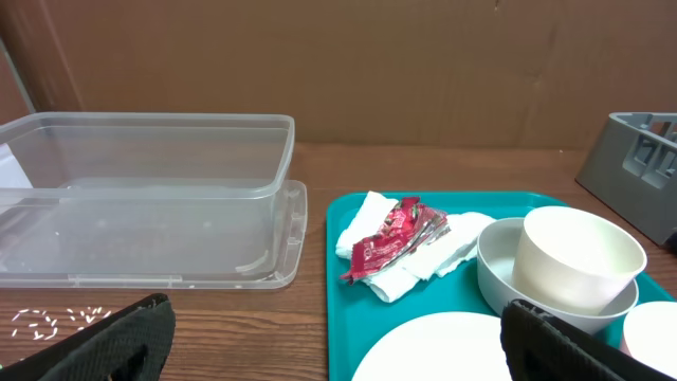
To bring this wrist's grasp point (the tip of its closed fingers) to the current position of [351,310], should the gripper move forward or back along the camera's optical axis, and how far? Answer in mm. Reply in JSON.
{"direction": "forward", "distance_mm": 201}

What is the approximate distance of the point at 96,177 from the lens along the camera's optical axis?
45.5 centimetres

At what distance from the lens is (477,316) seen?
266 mm

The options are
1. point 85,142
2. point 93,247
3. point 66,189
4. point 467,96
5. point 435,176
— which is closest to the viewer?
point 66,189

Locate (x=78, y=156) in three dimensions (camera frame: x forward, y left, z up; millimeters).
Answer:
(434, 334, 45)

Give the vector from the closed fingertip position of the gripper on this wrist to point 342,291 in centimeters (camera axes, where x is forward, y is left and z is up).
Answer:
(21.9, -0.3, -5.8)

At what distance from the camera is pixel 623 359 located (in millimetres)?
62

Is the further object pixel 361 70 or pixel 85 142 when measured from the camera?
pixel 361 70

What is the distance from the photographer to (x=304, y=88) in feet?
1.867

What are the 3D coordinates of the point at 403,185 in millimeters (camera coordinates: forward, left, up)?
(493, -90, 8)

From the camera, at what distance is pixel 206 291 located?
31.5 centimetres

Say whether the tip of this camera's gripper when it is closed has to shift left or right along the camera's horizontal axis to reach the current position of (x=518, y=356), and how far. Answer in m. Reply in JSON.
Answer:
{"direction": "right", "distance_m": 0.047}

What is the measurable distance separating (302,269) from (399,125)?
1.159ft

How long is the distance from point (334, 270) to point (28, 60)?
0.648 meters

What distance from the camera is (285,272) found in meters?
0.331

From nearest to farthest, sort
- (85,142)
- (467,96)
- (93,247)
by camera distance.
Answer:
(93,247) < (85,142) < (467,96)

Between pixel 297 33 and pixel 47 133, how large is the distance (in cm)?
35.6

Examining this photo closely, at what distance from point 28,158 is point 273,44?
35.0 centimetres

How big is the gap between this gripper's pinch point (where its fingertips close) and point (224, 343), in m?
0.215

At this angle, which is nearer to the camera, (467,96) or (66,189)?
(66,189)

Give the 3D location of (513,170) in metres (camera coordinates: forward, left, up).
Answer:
(0.542, -0.274, 0.032)

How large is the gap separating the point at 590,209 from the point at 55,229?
23.56 inches

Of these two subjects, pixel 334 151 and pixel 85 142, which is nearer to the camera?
pixel 85 142

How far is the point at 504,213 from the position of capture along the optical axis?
0.434 metres

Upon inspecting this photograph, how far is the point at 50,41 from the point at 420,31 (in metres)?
0.598

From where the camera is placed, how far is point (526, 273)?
0.257 metres

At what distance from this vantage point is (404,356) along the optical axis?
0.824 ft
